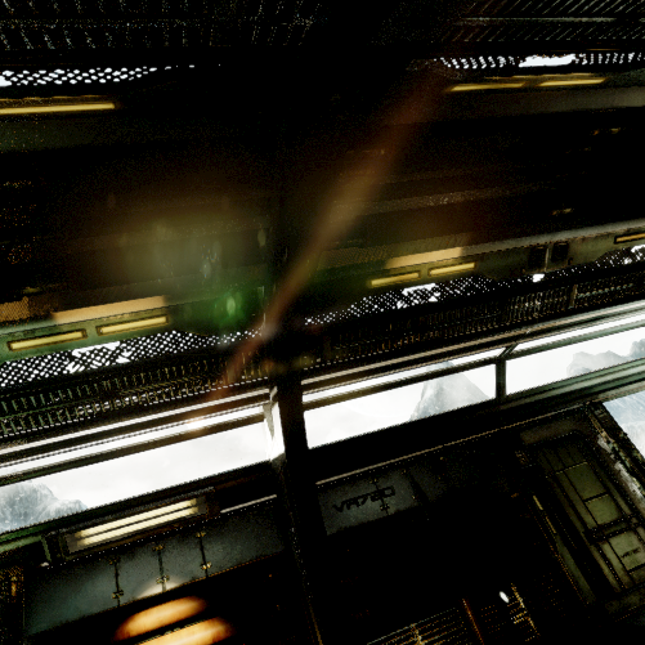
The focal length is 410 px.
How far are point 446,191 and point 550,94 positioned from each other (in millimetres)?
996

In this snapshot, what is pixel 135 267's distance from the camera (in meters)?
3.23

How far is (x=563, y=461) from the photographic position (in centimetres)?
677

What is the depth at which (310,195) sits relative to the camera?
2619mm

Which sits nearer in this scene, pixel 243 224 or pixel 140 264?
pixel 140 264

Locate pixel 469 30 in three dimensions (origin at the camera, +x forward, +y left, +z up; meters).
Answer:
(2.42, -0.78, 1.58)

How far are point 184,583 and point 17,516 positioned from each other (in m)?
51.9

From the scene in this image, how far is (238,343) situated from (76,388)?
5.38 ft

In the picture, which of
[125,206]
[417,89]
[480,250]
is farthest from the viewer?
[480,250]

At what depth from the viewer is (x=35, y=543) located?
4.49 meters

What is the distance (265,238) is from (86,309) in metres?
1.74

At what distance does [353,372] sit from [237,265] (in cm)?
219

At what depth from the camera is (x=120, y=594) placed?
4579mm

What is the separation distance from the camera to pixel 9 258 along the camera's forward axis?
3.16 m

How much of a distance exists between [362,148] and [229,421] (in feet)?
11.4

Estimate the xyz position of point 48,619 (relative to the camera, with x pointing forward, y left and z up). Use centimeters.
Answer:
(430, 317, -343)

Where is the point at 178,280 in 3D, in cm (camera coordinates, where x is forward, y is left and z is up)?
(390, 140, 41)

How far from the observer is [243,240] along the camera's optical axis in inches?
139

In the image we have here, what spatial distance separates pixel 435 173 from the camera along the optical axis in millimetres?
4148

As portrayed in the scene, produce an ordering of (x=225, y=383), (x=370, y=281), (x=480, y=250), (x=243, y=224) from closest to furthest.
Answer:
(x=243, y=224), (x=225, y=383), (x=370, y=281), (x=480, y=250)

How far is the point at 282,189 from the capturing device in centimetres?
276

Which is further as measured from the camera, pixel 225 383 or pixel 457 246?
pixel 457 246

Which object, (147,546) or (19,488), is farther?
(19,488)
